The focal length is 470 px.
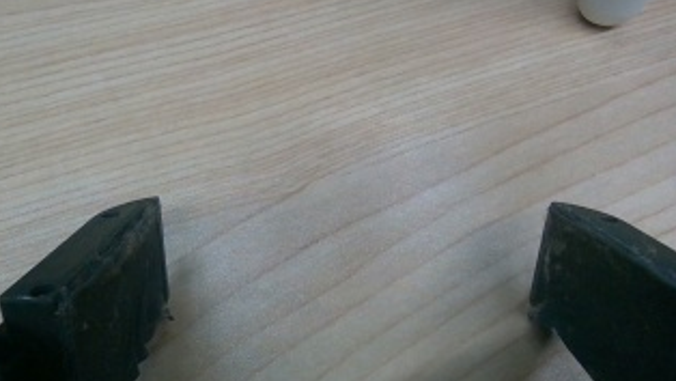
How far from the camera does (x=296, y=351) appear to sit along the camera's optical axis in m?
0.093

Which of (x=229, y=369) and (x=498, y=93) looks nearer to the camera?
(x=229, y=369)

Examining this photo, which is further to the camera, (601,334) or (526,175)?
(526,175)

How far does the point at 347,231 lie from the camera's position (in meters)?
0.108

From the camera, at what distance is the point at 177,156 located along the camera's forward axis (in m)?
0.115

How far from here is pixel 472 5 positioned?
14.8 centimetres

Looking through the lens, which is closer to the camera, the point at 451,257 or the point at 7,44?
the point at 451,257

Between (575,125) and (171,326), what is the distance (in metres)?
0.112

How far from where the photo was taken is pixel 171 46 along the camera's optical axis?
13.2 cm

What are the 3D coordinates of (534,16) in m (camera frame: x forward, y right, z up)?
(0.147, 0.059, 0.052)

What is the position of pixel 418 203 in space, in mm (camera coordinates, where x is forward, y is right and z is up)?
(113, 19, -3)

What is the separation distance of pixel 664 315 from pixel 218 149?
94 mm

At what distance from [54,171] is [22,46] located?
1.82 inches

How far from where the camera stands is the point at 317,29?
13.9cm

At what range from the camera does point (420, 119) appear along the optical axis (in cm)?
12.5

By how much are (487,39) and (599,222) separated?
78 millimetres

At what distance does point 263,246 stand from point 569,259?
61 millimetres

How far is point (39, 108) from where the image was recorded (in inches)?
4.68

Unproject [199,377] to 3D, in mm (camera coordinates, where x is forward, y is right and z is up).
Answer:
(90, -28, -37)

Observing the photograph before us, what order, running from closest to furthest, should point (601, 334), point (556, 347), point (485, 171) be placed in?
1. point (601, 334)
2. point (556, 347)
3. point (485, 171)

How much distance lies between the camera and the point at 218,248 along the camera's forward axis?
10.3cm

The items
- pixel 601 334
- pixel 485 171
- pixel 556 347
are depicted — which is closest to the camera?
pixel 601 334

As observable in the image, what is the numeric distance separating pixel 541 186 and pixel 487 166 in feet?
0.044
